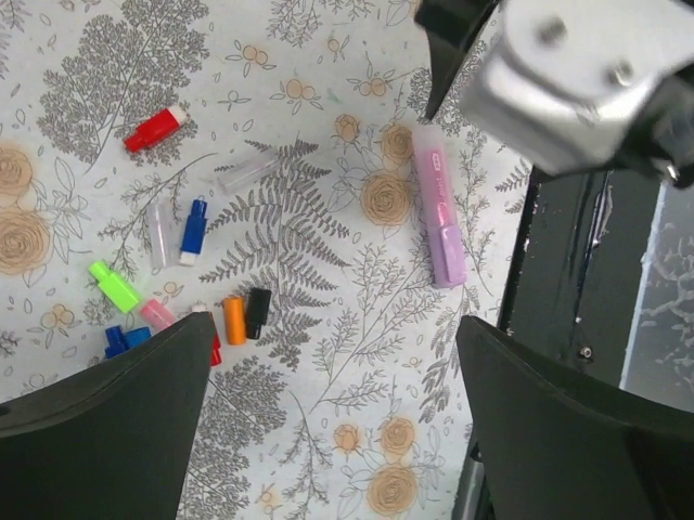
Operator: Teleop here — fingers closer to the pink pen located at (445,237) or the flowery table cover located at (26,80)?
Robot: The pink pen.
